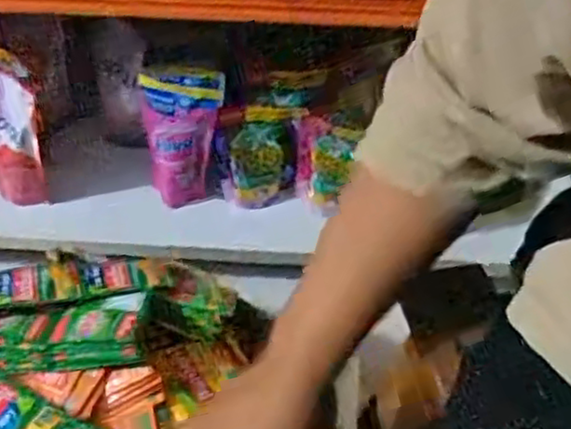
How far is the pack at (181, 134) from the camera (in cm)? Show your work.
Edge pixels: (182, 61), (181, 208)
True span ≈ 18.4 cm
Span in pixels = √((182 - 181)² + (208 - 61)²) = 147 px
Focal length ≈ 680 px
Depth = focal length · true span / span in pixels = 680 · 18.4 / 147 = 85.1 cm
